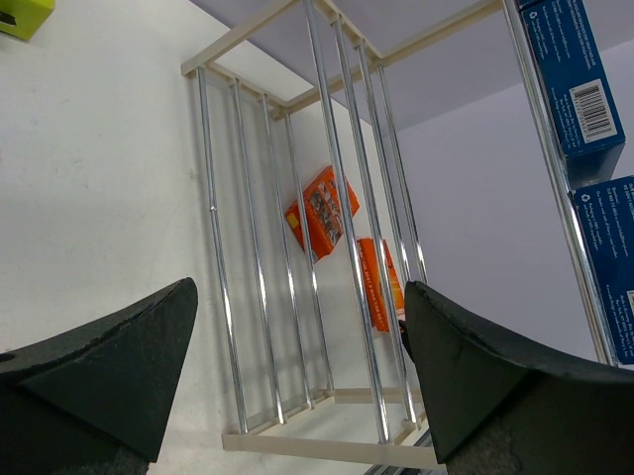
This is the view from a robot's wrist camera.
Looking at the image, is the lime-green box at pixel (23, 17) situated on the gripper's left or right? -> My answer: left.
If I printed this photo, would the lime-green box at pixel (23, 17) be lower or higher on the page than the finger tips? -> In the photo, the lime-green box at pixel (23, 17) appears higher than the finger tips.
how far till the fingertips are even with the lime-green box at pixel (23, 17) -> 24.8 cm.
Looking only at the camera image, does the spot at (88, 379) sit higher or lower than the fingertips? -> In the camera image, the spot at (88, 379) appears lower than the fingertips.
